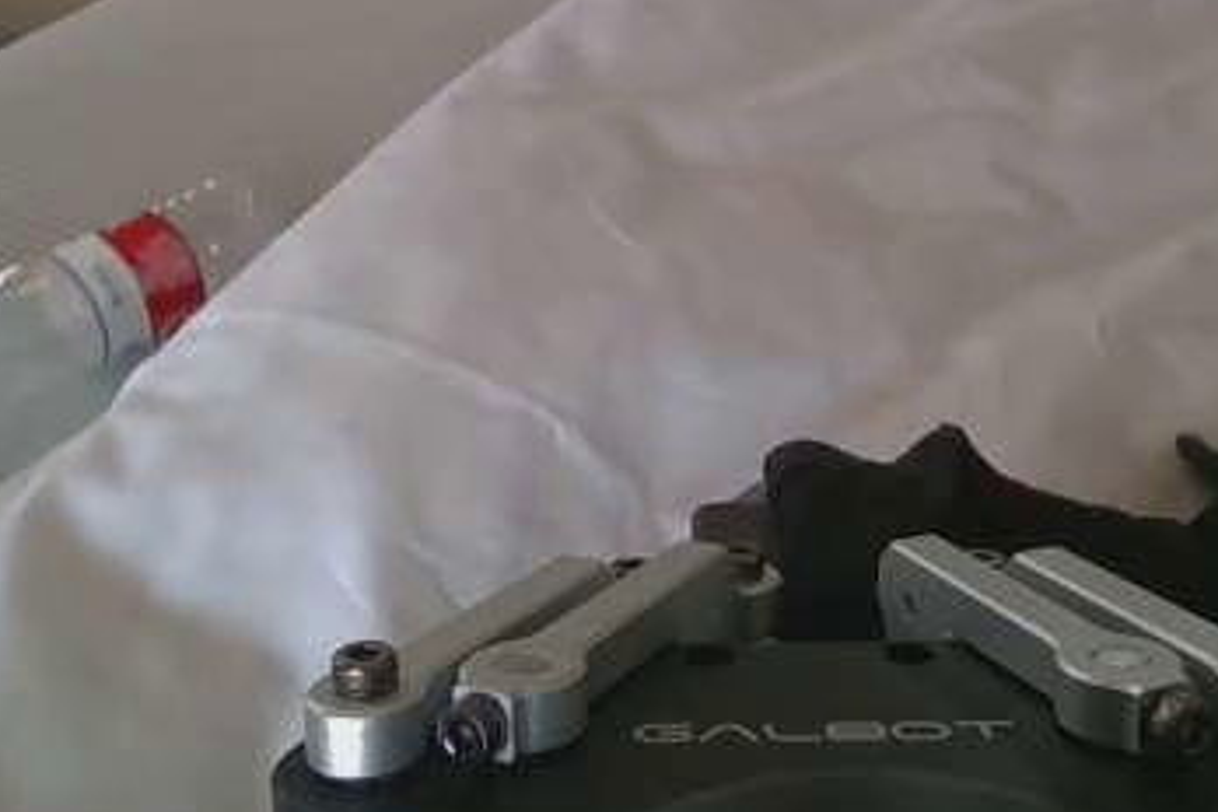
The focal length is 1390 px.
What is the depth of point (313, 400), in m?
0.415
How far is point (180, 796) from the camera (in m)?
0.314
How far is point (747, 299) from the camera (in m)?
0.515
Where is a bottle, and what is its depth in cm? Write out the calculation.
Position in the image: (75, 313)
Edges: (49, 254), (102, 372)
Size in the image = sqrt((102 - 49)^2 + (372 - 254)^2) = 129 px
Real size ≈ 6.4 cm
Distance = focal length * real size / size in the image = 1390 * 6.4 / 129 = 69.0 cm
